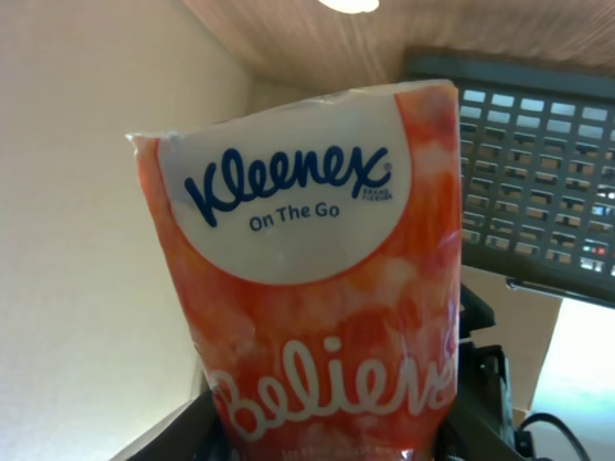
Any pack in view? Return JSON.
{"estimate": true}
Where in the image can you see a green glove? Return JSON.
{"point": null}
